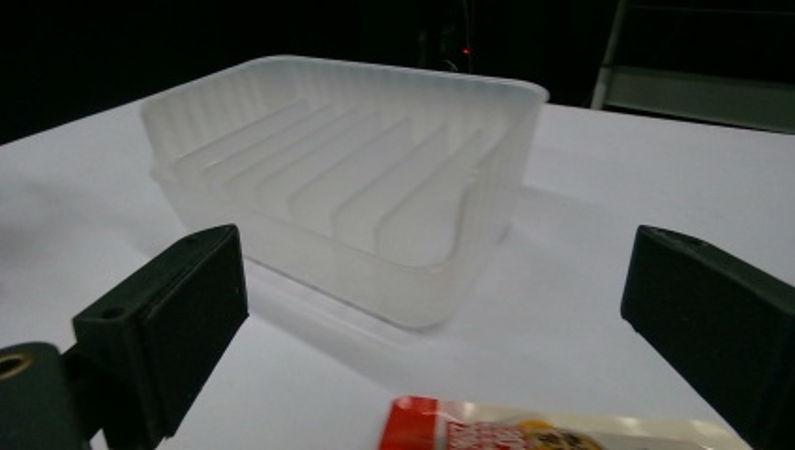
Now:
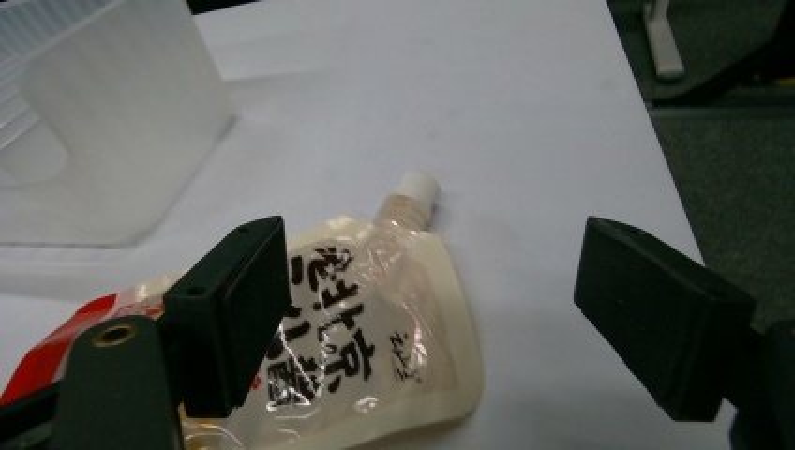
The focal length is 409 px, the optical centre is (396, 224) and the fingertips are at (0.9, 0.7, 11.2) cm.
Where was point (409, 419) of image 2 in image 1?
out of view
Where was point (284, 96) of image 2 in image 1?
[561, 222]
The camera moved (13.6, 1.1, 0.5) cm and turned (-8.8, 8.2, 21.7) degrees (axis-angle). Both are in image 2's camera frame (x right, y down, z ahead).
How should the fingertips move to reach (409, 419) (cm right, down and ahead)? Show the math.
Match in image 1: out of view, so can't triangulate
Depth by eye ≈ 12.1 cm
Right of the camera = (x - centre x) * depth / focal length = (409 - 396) * 12.1 / 409 = 0.4 cm
Down from the camera = (y - centre y) * depth / focal length = (419 - 224) * 12.1 / 409 = 5.8 cm
Offset = (right, down, depth) - fingertips = (0.4, 5.8, 12.1) - (0.9, 0.7, 11.2) = (-0.5, 5.1, 0.9) cm
Between the fingers? no
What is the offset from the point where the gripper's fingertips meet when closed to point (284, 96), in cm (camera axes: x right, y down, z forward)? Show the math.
Match in image 1: (561, 222)
Lens distortion: small
Without the rotation = (561, 222) rotated by (8.8, -8.2, -21.7) degrees = (477, 112)
Parallax in x = 477 - 284 = 193 px
Pixels from centre = 477 - 396 = 81 px
Depth = (focal length * move right - pixels from centre * move ahead) / parallax = (409 * 13.6 - 81 * 0.5) / 193 = (5562.4 - 40.5) / 193 = 5521.9 / 193 = 28.6 cm
Right of the camera = (x - centre x) * depth / focal length = (284 - 396) * 28.6 / 409 = -7.8 cm
Down from the camera = (y - centre y) * depth / focal length = (96 - 224) * 28.6 / 409 = -9.0 cm
Offset = (right, down, depth) - fingertips = (-7.8, -9.0, 28.6) - (0.9, 0.7, 11.2) = (-8.7, -9.7, 17.4) cm
Between the fingers? no
